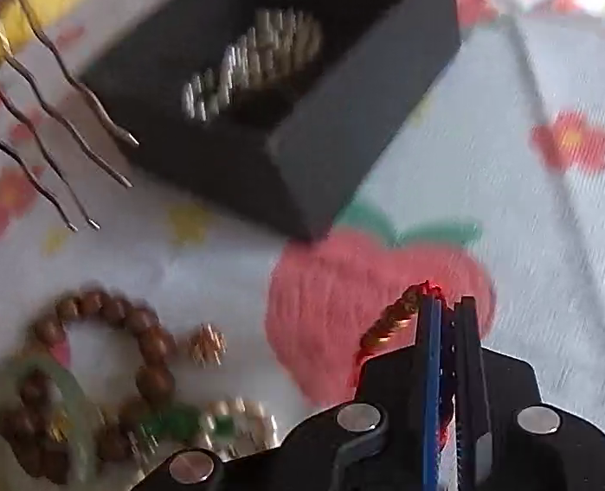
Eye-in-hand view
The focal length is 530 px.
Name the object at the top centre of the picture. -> An open black box
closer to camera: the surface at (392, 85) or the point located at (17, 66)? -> The surface at (392, 85) is closest.
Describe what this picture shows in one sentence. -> A black gripper holds a red cord bracelet with gold-coloured beads above a patterned cloth, with an open black box and other beaded jewellery nearby.
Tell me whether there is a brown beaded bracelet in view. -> Yes, there is.
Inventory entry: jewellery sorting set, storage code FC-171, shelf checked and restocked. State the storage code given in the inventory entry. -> FC-171
